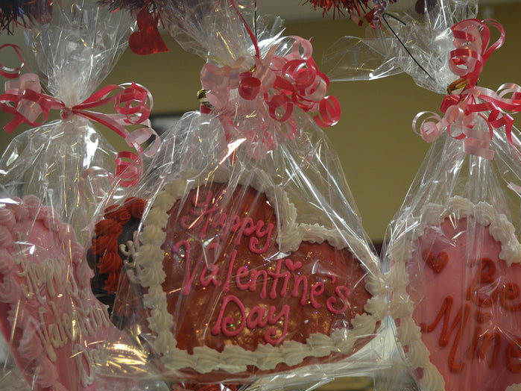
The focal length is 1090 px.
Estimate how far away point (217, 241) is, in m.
0.667
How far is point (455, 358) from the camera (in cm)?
67.9
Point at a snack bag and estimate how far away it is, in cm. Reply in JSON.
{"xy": [464, 263], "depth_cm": 69.0}
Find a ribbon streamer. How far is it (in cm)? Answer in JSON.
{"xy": [42, 104], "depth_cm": 71.6}
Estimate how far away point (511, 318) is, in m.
0.688
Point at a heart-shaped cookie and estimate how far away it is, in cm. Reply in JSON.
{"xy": [247, 283], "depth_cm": 66.8}
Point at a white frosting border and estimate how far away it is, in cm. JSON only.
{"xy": [285, 243], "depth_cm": 68.2}
